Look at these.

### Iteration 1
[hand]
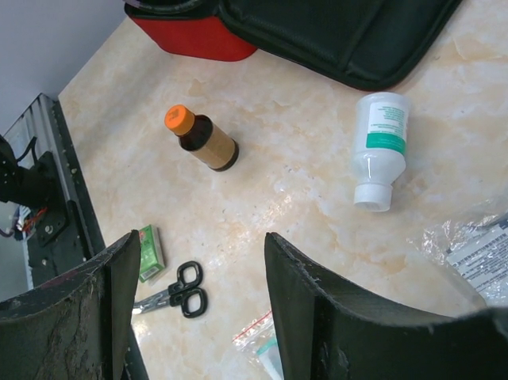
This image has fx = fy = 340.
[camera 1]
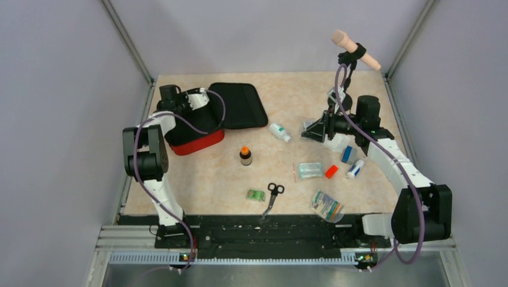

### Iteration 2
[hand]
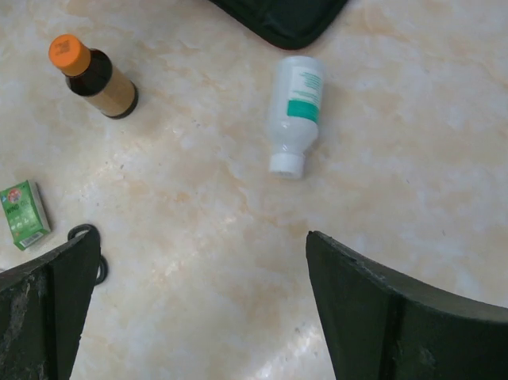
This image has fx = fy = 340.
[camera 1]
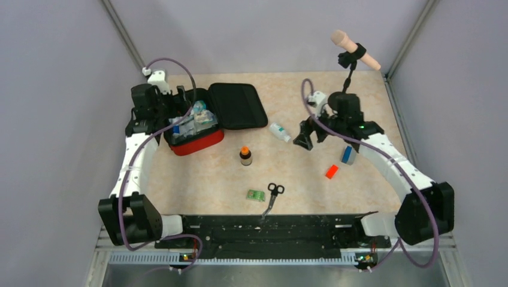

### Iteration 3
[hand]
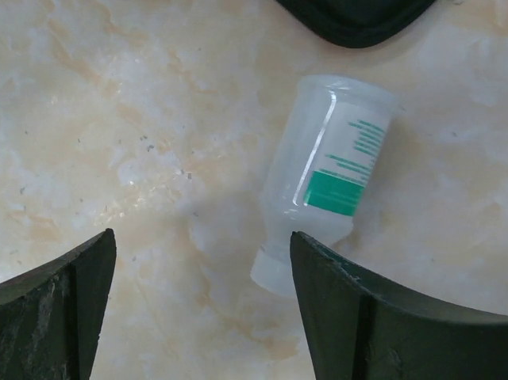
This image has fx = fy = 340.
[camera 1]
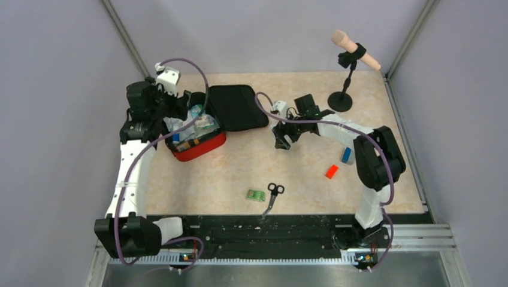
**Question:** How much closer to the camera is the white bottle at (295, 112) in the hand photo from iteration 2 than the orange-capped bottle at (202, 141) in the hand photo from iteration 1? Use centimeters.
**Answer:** 8.7

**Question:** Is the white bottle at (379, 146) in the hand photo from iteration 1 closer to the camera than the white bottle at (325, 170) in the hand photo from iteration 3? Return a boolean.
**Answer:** False

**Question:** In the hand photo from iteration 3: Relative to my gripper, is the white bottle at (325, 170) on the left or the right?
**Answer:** right

